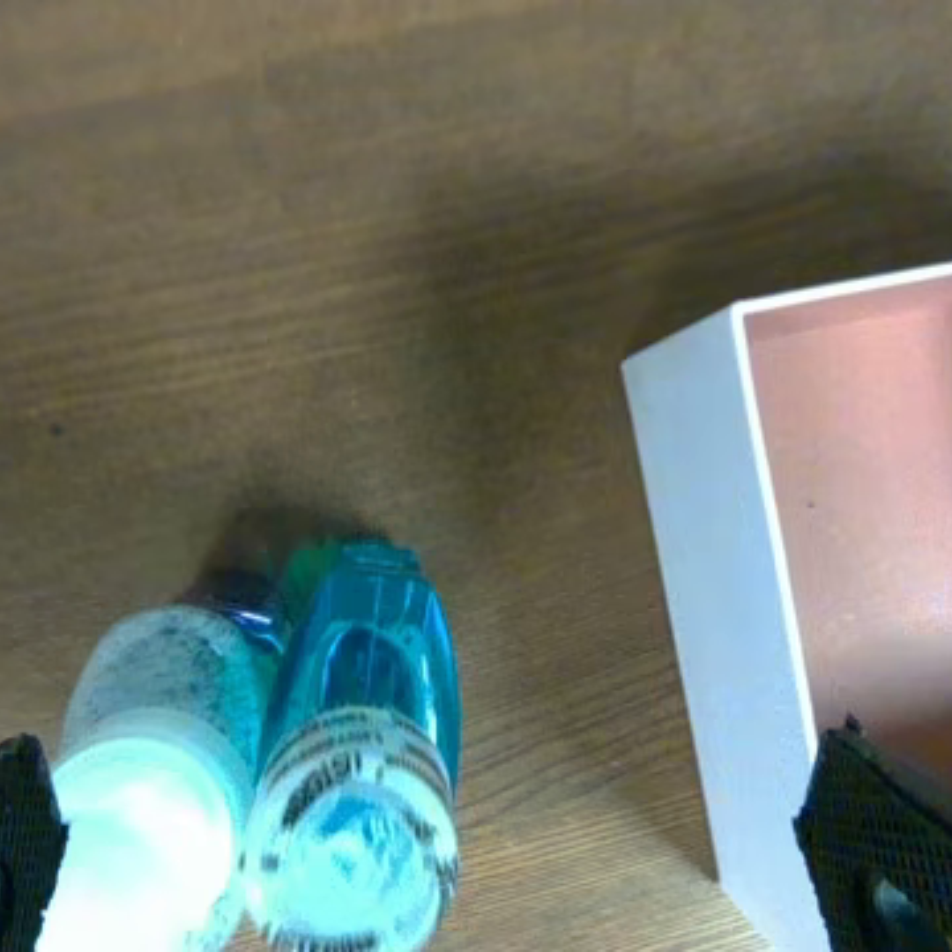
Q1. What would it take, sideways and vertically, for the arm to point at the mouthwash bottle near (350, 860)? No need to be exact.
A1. Left: 0 inches, down: 1 inch

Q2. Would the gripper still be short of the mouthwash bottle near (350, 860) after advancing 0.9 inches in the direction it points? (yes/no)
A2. No

